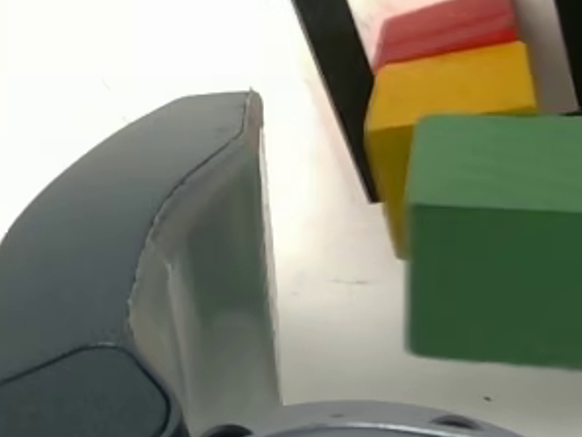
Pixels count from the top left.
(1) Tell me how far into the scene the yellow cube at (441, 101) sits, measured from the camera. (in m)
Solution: 0.193
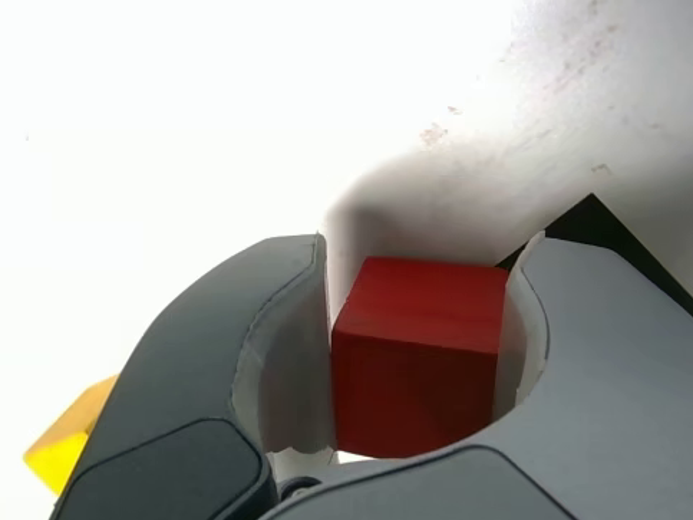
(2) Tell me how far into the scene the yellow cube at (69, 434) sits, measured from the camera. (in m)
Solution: 0.183
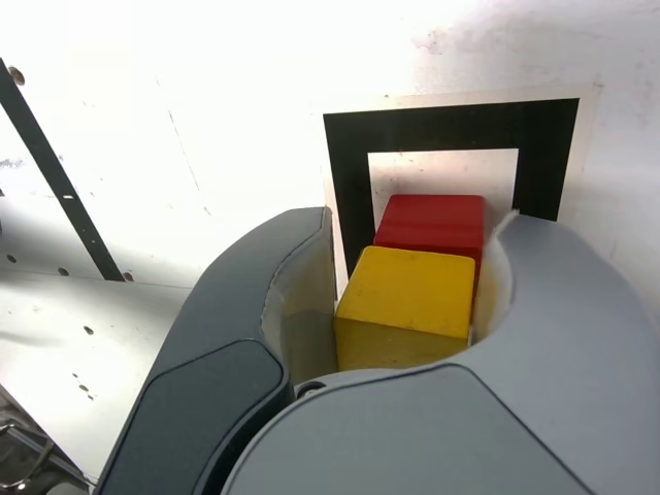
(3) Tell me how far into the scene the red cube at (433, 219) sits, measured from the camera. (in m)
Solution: 0.164
